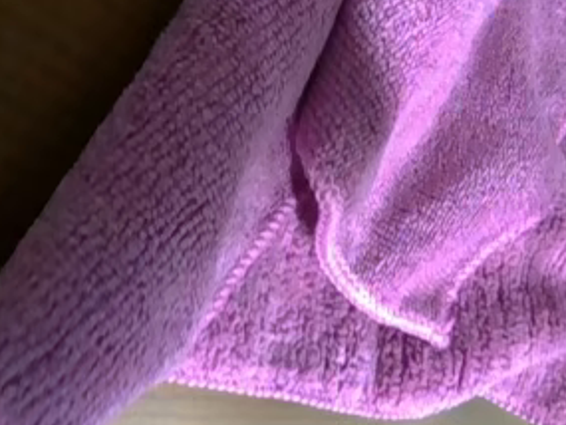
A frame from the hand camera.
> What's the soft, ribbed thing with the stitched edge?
A cloth, like a microfiber towel
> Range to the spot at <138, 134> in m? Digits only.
0.095
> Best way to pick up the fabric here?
Pinch a raised fold or the loose corner and lift gently, since it's soft and will deform.
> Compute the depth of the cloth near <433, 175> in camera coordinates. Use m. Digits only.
0.167
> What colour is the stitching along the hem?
Light pinkish purple
